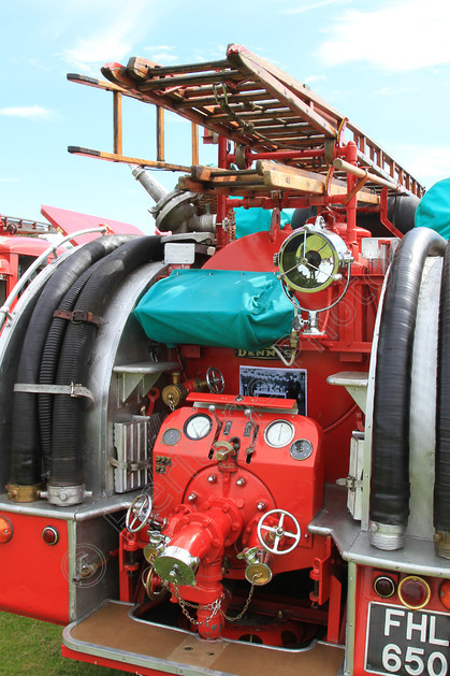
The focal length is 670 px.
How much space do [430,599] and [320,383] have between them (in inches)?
57.1

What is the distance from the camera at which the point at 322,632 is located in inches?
158

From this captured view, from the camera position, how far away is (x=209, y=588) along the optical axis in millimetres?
3395

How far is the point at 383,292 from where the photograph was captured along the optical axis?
333cm

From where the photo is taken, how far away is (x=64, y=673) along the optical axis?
13.6ft

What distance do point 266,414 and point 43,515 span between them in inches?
52.3

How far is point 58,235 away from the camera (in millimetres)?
12404

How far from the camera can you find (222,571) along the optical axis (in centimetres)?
353

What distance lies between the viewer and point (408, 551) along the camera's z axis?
3.01 metres

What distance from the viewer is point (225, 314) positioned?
362 centimetres

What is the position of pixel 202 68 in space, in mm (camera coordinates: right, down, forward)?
(-115, -1376, 3360)

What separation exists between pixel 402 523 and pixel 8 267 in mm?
8580

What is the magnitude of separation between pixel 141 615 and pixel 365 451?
5.87ft

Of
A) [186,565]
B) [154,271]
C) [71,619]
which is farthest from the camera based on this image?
[154,271]

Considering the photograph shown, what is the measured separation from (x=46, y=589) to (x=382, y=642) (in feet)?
6.02

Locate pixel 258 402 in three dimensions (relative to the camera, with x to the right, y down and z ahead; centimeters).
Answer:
(18, 35, 373)

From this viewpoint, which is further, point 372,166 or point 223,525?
point 372,166

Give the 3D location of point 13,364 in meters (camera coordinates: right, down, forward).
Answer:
(-1.26, 0.16, 4.01)

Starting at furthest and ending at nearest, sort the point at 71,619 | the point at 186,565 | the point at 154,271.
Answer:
the point at 154,271, the point at 71,619, the point at 186,565

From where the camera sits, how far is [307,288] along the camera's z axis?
3419mm

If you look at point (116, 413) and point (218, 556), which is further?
point (116, 413)

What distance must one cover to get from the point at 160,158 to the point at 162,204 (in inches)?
24.4

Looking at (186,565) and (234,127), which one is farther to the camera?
(234,127)
